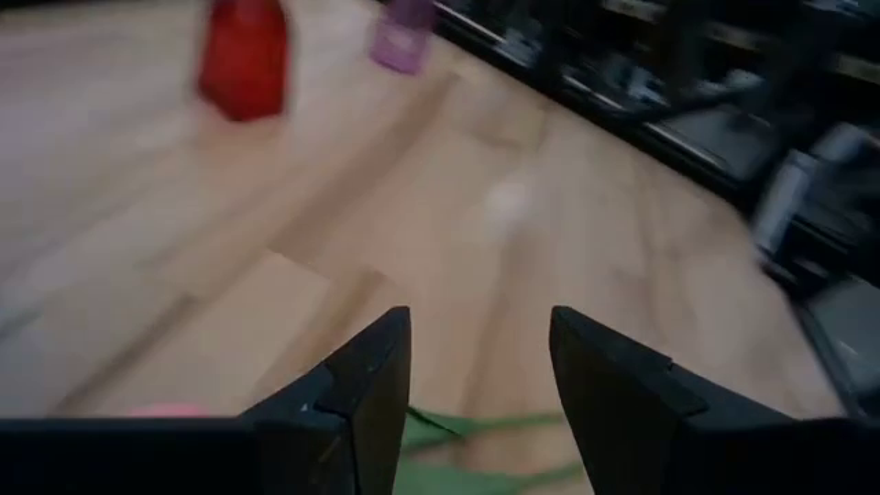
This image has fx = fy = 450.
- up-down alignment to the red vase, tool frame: Up by 66mm.
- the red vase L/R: Left.
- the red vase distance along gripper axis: 235mm.
